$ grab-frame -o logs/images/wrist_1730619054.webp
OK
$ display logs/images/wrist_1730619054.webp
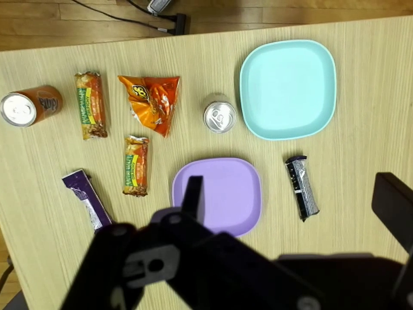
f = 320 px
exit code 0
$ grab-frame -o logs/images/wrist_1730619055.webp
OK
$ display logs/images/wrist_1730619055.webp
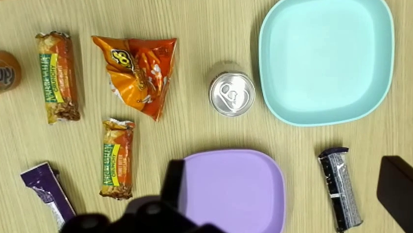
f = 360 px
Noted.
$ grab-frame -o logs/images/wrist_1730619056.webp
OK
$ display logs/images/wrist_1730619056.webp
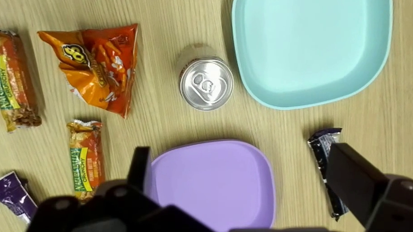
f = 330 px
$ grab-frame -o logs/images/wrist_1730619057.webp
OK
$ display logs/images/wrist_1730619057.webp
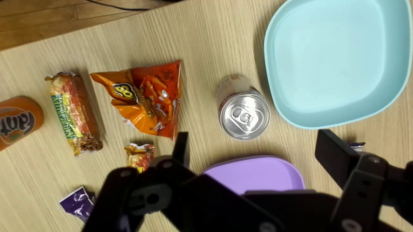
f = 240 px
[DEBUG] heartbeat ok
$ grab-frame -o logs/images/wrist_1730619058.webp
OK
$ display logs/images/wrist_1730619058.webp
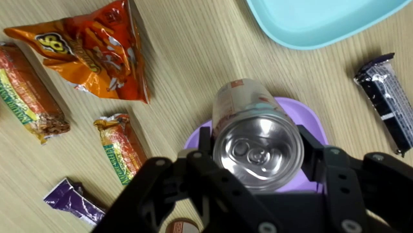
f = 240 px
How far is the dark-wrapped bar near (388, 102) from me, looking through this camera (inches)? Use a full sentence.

From where the picture was taken, the dark-wrapped bar near (388, 102) is about 11.6 inches away.

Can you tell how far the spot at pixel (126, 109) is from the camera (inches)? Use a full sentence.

Seen from the camera, the spot at pixel (126, 109) lies at a depth of 12.3 inches.

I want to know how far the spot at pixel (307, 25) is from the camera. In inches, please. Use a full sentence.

The spot at pixel (307, 25) sits 10.7 inches from the camera.

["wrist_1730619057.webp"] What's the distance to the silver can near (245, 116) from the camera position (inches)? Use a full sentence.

The z-distance from the camera to the silver can near (245, 116) is 9.8 inches.

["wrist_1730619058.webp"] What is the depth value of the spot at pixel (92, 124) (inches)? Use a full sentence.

The distance between the camera and the spot at pixel (92, 124) comes out to 12.6 inches.

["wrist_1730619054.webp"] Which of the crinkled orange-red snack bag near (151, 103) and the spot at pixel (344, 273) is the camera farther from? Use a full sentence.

Of the pair the crinkled orange-red snack bag near (151, 103) and the spot at pixel (344, 273), the one farther out is the crinkled orange-red snack bag near (151, 103).

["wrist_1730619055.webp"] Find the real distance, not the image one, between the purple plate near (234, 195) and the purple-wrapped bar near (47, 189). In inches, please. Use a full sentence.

The real-world distance between the purple plate near (234, 195) and the purple-wrapped bar near (47, 189) is approximately 11.2 inches.

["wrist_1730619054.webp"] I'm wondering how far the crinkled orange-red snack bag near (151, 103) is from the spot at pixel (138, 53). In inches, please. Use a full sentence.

The real-world distance between the spot at pixel (138, 53) and the crinkled orange-red snack bag near (151, 103) is approximately 4.3 inches.

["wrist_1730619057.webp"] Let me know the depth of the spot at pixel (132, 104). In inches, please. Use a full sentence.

The depth of the spot at pixel (132, 104) is 11.7 inches.

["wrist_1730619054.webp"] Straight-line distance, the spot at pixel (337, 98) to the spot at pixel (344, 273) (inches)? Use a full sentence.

The 3D distance between the spot at pixel (337, 98) and the spot at pixel (344, 273) comes to 23.7 inches.

